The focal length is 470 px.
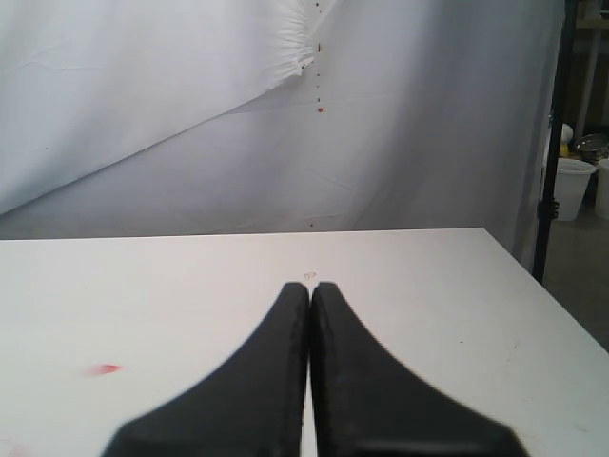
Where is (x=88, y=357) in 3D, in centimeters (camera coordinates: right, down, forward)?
(-21.0, 14.5, 46.4)

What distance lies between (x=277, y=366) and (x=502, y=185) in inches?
43.42

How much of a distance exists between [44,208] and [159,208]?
0.786ft

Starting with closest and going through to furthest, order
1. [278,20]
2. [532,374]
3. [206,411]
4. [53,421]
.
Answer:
[206,411]
[53,421]
[532,374]
[278,20]

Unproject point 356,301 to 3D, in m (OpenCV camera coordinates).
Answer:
(0.063, 0.109, 0.560)

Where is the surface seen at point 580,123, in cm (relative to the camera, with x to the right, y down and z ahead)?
(206.6, -64.5, 352.8)

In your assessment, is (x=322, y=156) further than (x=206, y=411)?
Yes

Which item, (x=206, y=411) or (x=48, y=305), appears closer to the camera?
(x=206, y=411)

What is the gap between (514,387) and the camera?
0.428 meters

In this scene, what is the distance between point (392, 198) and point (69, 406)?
80.4 cm

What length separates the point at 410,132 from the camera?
1018mm

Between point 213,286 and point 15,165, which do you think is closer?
point 213,286

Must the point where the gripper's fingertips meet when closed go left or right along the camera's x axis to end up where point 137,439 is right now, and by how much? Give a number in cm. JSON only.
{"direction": "left", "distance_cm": 2.0}

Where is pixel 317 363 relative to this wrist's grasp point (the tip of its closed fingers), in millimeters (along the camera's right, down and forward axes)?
(1, -2, -22)

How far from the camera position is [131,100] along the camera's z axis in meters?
0.935

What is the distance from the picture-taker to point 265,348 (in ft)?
0.271

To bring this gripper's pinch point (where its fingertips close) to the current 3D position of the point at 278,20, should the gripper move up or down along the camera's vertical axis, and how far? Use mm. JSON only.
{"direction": "up", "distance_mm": 385}

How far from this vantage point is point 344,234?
0.738 meters

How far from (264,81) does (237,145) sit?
15.1cm

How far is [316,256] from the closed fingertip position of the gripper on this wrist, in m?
0.546

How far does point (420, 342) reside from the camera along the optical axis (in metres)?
0.488

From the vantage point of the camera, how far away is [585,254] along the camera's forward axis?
2350 mm

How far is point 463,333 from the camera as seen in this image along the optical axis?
0.504 meters

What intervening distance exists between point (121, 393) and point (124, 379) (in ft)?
0.060

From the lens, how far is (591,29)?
10.797 feet

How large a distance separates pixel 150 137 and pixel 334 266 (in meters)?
0.536

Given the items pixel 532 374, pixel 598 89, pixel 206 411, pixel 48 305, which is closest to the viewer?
pixel 206 411
